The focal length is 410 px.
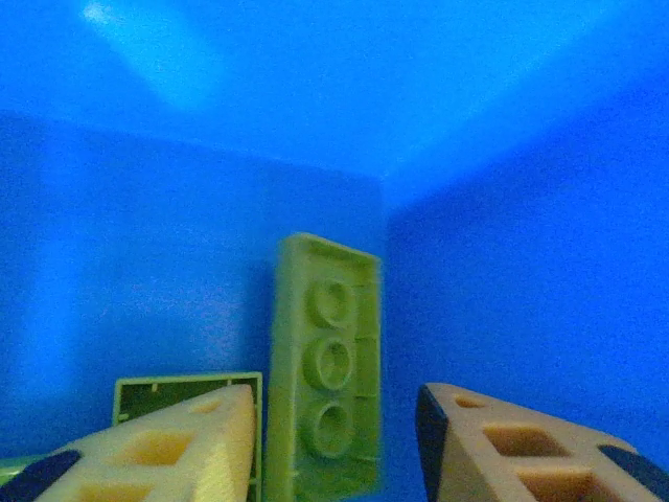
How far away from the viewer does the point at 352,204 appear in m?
0.14

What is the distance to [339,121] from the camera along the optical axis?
0.389 feet

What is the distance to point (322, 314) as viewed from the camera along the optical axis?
10.1 cm

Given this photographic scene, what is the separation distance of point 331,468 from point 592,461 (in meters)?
0.06

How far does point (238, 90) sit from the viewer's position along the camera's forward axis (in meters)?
0.10

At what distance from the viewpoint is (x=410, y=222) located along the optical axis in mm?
131

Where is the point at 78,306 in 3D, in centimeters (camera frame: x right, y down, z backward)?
(-6.5, 1.4, -10.6)

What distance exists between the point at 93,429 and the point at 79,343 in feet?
0.07

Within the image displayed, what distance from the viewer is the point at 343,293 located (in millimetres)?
107

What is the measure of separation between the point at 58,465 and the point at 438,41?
105 mm

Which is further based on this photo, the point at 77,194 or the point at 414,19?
the point at 77,194

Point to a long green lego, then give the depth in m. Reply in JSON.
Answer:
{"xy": [326, 366], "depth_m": 0.102}

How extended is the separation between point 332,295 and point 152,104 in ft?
0.23

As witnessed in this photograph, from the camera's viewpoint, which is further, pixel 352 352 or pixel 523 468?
pixel 352 352

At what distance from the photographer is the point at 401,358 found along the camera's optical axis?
12.6 cm

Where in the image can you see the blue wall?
(502, 263)

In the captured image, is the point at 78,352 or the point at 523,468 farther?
the point at 78,352

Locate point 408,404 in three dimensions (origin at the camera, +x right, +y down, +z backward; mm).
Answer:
(23, 45, -121)

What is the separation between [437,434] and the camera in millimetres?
79
